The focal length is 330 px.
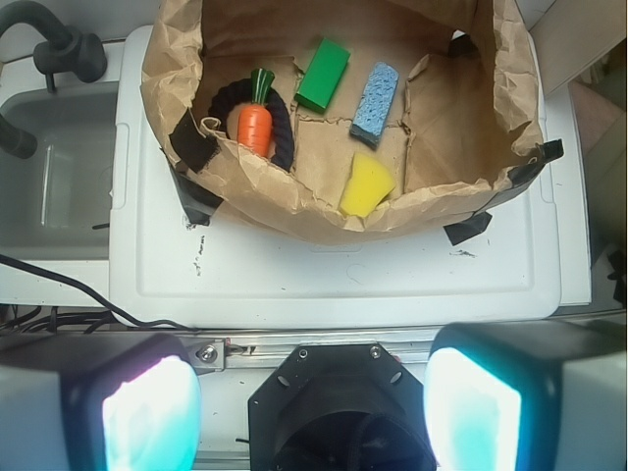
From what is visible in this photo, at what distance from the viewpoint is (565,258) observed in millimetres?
281

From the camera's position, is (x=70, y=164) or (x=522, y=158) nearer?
(x=522, y=158)

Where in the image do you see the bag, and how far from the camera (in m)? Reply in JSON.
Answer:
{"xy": [294, 211], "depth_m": 0.170}

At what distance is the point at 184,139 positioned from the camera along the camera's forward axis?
17.6 cm

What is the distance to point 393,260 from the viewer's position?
0.284m

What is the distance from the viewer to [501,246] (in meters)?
0.282

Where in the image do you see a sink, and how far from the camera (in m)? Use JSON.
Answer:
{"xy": [59, 167], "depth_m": 0.372}

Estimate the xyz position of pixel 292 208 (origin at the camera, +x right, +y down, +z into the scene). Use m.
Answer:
(-0.003, -0.017, 0.169)

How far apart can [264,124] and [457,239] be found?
0.641 feet

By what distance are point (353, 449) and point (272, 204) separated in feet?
0.515

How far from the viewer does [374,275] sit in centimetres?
28.3

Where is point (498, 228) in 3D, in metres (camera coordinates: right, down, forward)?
(0.180, -0.011, 0.283)

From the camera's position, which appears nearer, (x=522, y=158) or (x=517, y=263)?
(x=522, y=158)

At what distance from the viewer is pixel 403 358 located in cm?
27.6

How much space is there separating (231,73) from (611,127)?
0.388 meters

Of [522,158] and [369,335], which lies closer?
[522,158]

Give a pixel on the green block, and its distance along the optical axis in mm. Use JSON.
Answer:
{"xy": [324, 73], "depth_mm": 283}

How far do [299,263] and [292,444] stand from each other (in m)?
0.139

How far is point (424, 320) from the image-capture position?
0.278m

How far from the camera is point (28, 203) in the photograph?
1.157 ft
